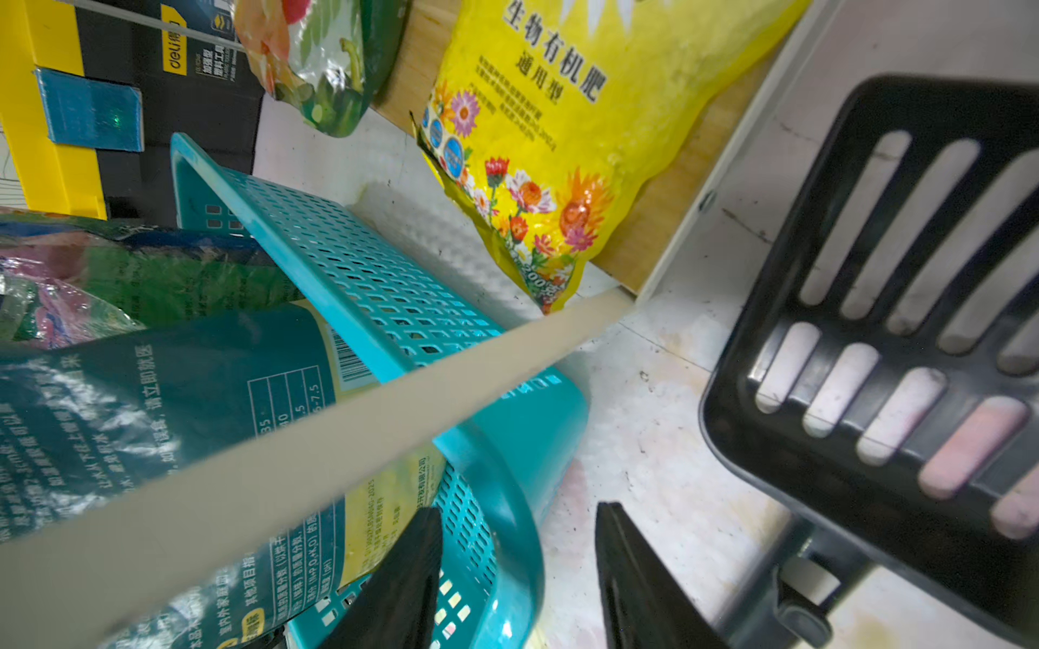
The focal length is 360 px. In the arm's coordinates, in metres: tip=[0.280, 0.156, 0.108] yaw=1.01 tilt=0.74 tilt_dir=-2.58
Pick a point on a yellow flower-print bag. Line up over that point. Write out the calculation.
Yellow flower-print bag: pixel (561, 141)
Going straight down, the gripper lands at: (516, 525)
Offset right in the picture ≈ -0.015 m (measured parallel to the ground, though from here the point appears right of the landing spot)
Offset up in the picture ≈ 0.099 m
Picture right, in the arm's axes = (cos(yaw), sin(yaw)) = (cos(1.01), sin(1.01)) = (0.532, 0.847)
Picture up, in the arm's axes = (-sin(yaw), cos(yaw)) = (-0.847, 0.532)
Move = offset right · picture right + offset up · picture up = -0.015 · (0.532, 0.847) + 0.099 · (-0.847, 0.532) = (-0.092, 0.040) m
Target = tip + move = (0.280, 0.156) + (-0.092, 0.040) = (0.188, 0.196) m
Length of the move = √((-0.092)² + 0.040²) = 0.100 m
Already lined up (within 0.02 m)? 0.100 ≥ 0.02, so no
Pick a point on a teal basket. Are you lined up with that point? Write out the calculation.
Teal basket: pixel (361, 269)
Going straight down, the gripper lands at: (516, 525)
Offset right in the picture ≈ -0.144 m
Offset up in the picture ≈ 0.056 m
Picture right, in the arm's axes = (cos(yaw), sin(yaw)) = (cos(1.01), sin(1.01)) = (0.532, 0.847)
Picture up, in the arm's axes = (-sin(yaw), cos(yaw)) = (-0.847, 0.532)
Move = offset right · picture right + offset up · picture up = -0.144 · (0.532, 0.847) + 0.056 · (-0.847, 0.532) = (-0.124, -0.092) m
Target = tip + move = (0.280, 0.156) + (-0.124, -0.092) = (0.156, 0.064) m
Length of the move = √((-0.124)² + (-0.092)²) = 0.154 m
Lined up (within 0.02 m)? 0.154 ≥ 0.02, so no
